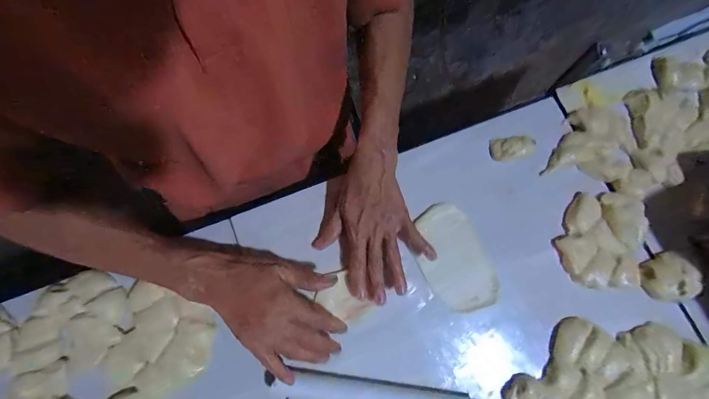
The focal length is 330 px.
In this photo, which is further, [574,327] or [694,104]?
[694,104]

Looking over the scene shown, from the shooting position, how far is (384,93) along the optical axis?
0.373 meters

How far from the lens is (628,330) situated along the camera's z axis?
0.408 m

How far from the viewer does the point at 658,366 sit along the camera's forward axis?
380 mm

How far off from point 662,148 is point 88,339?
0.780 meters

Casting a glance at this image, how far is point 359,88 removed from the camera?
14.53 inches

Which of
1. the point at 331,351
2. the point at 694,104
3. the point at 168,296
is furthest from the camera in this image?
the point at 694,104

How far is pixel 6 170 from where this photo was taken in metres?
0.280

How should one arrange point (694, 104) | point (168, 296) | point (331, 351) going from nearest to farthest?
point (331, 351) < point (168, 296) < point (694, 104)

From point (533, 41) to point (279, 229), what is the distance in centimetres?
46.3

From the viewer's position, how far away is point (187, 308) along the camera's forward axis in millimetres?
390

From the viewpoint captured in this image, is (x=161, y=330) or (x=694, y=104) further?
(x=694, y=104)

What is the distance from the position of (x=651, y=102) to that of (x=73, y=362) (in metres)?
0.831

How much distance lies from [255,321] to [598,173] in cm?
47.5

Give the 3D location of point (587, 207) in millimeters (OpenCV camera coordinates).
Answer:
(308, 10, 431)

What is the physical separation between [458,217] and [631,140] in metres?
0.279

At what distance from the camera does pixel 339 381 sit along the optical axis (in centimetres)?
38.5

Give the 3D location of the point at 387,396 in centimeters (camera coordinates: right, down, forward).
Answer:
(3.9, 23.2, 38.4)

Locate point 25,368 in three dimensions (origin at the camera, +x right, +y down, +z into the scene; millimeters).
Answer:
(-372, 191, 368)

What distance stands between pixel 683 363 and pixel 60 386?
0.720 m

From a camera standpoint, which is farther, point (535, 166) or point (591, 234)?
point (535, 166)

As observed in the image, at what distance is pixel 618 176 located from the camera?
43.4 cm

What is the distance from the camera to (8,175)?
0.281 m
